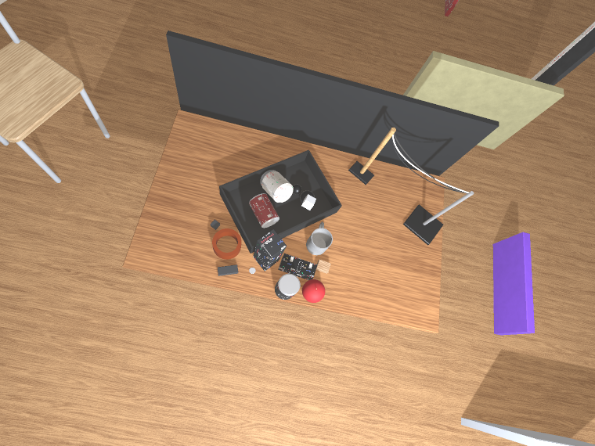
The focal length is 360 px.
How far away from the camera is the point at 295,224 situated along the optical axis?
1396mm

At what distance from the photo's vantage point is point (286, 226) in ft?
4.549

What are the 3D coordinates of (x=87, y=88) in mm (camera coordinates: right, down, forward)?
(-1315, -840, 2274)

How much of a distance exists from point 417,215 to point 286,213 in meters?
0.537

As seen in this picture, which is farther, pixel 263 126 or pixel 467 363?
pixel 467 363

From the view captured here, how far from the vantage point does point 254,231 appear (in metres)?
1.358

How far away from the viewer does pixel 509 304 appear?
2146 millimetres

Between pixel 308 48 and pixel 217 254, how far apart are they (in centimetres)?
202.0

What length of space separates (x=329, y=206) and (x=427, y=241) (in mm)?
416

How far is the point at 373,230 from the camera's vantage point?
145.0cm

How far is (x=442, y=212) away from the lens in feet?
4.429

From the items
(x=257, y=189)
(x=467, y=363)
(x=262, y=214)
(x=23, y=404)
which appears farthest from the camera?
(x=467, y=363)

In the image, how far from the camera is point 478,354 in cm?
215.8

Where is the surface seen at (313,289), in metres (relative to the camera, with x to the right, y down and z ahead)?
(0.055, 0.230, 1.251)

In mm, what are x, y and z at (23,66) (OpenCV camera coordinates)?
(-1316, -751, 1746)

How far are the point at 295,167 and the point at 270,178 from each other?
0.173m

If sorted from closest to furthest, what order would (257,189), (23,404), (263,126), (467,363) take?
(257,189) < (263,126) < (23,404) < (467,363)

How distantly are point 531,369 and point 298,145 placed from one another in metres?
1.954

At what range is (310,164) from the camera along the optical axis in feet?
4.803

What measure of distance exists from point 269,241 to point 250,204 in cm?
25.9

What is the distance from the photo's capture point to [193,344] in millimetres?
1898

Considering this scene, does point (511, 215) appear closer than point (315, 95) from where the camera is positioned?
No
